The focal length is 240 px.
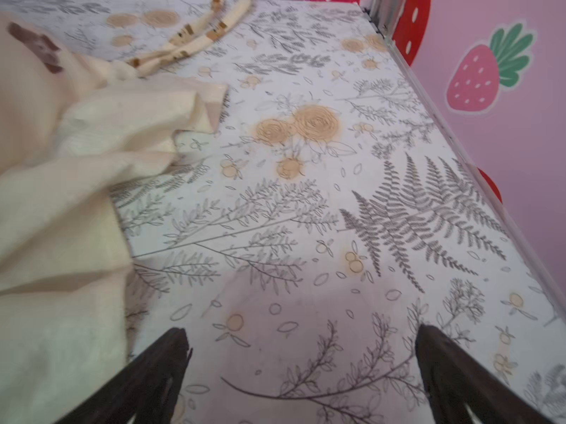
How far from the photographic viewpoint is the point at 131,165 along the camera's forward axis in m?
0.137

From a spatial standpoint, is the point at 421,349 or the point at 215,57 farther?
the point at 215,57

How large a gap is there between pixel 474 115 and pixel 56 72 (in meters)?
0.352

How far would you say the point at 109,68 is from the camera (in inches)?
7.68

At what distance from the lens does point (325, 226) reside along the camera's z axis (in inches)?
6.27

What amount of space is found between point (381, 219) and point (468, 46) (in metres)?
0.216

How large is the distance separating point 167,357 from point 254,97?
196mm

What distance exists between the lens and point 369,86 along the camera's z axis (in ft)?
0.814

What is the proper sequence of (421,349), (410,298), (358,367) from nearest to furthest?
(421,349), (358,367), (410,298)

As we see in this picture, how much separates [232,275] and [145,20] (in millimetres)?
291

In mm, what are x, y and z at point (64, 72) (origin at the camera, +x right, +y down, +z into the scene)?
(-147, -89, 172)

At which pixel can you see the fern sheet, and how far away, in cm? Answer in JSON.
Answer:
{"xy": [369, 219], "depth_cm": 16.5}

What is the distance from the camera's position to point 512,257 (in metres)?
0.165

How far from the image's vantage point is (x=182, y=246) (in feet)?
0.480

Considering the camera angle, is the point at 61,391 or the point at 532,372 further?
the point at 532,372

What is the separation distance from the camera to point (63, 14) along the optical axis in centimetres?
26.5

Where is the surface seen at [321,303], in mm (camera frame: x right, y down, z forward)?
(22, 49, 135)

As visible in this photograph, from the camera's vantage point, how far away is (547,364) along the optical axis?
0.130 metres
